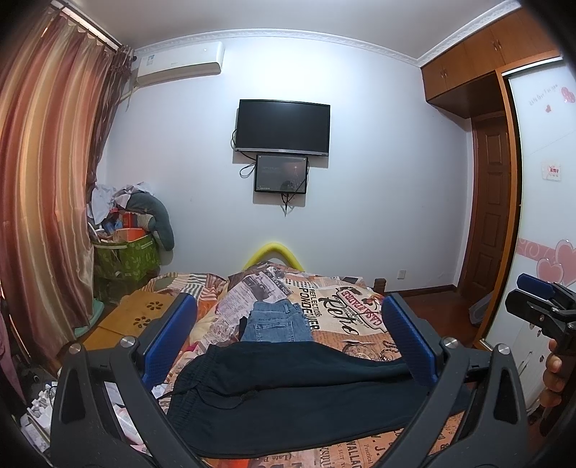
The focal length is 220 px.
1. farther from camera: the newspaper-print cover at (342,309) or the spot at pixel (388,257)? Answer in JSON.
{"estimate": "spot at pixel (388,257)"}
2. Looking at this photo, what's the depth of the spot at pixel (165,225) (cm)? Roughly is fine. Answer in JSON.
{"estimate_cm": 159}
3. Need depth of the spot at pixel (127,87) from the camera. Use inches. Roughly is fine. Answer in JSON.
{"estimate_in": 54}
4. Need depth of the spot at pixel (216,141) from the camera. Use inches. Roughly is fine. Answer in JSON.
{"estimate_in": 63}
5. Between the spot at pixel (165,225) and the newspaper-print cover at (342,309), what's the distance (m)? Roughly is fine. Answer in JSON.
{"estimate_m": 1.48}
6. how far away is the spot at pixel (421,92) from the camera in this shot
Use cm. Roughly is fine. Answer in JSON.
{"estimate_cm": 165}
